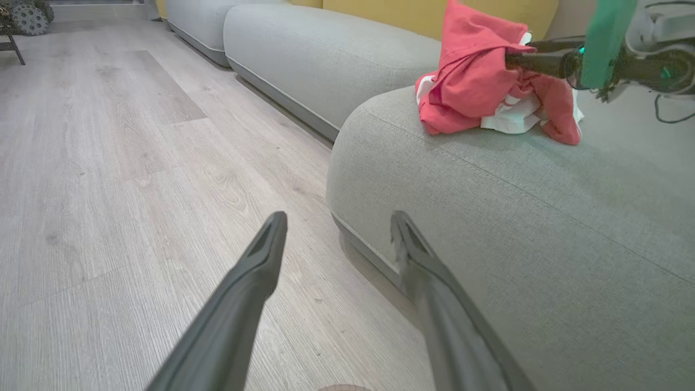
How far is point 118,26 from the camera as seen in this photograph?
2200 mm

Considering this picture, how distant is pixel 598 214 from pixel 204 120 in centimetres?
118.3

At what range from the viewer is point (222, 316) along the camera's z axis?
0.217 feet

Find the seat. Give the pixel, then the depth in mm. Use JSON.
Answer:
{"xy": [488, 228], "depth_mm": 317}

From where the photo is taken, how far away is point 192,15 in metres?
1.618

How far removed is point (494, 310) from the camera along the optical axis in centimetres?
33.5

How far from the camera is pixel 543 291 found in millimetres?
289

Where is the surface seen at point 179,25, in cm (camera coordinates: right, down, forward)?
(-121.6, -118.6, 190.3)

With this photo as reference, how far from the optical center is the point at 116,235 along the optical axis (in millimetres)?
583

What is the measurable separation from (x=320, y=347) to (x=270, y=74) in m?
1.046

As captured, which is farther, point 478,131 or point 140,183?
point 140,183

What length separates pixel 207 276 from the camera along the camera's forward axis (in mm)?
536

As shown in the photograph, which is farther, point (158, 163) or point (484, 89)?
point (158, 163)

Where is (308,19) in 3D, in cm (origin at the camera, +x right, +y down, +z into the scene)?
(-14.8, -66.5, 104.5)

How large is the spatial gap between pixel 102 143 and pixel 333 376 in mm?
1004

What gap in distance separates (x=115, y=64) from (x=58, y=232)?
1.363m

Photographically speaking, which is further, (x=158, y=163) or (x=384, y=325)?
(x=158, y=163)

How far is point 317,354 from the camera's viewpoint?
45.1 centimetres
